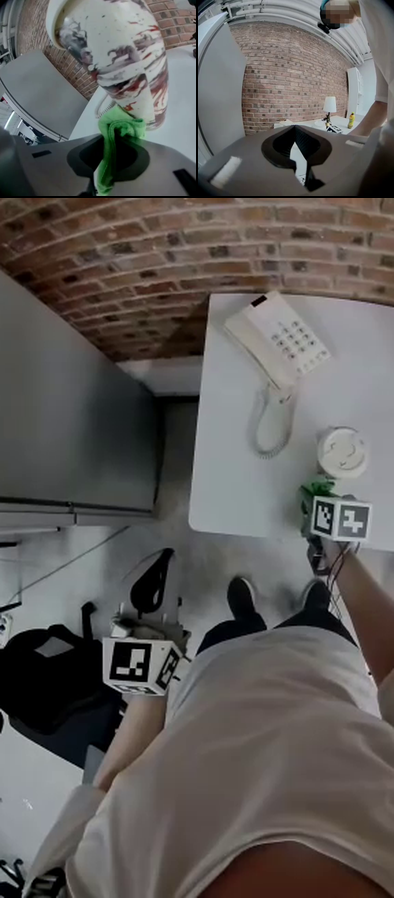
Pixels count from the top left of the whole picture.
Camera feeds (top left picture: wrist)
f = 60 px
(1) At what distance from the camera does the cup near (119, 59) appear (inches)?
Solution: 1.1
(2) Which is nearer to the camera, would you say: the point at (82, 123) or the point at (139, 143)?
Solution: point at (139, 143)
(3) Which is the more distant of the point at (113, 142) and the point at (61, 93)?
Solution: point at (61, 93)
(4) Which is the more distant of the point at (80, 52) and the point at (162, 119)?
Solution: point at (162, 119)
(5) Tell me if the point at (76, 109) is beyond 17 in from the camera. (yes/no)
Solution: yes
